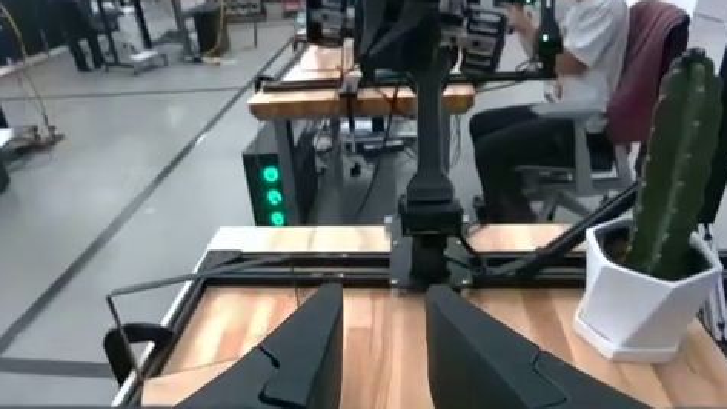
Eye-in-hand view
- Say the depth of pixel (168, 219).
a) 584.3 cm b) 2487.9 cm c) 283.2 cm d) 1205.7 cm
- c
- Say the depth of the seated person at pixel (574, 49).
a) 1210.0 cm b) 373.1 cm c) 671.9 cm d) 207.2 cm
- d
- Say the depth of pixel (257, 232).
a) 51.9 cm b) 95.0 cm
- b
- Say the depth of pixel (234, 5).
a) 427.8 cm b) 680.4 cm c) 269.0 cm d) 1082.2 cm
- b
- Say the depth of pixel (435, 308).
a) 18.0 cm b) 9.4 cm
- b
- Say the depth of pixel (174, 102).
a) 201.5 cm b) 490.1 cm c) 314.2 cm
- b
